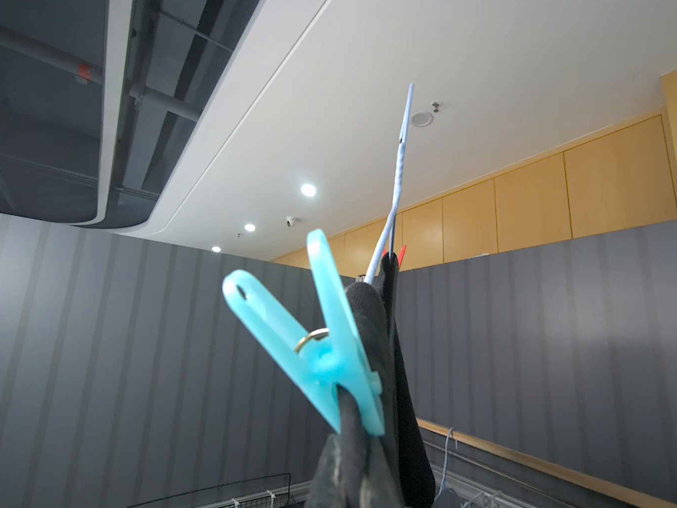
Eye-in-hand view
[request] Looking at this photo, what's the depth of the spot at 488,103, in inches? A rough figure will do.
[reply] about 75 in
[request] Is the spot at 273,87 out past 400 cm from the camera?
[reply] no
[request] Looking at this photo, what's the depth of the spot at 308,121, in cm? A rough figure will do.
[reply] about 217 cm
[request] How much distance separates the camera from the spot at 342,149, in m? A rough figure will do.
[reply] about 2.45 m
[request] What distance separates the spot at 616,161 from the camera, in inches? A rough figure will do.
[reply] about 77 in
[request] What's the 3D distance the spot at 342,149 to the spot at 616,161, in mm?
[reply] about 1750 mm
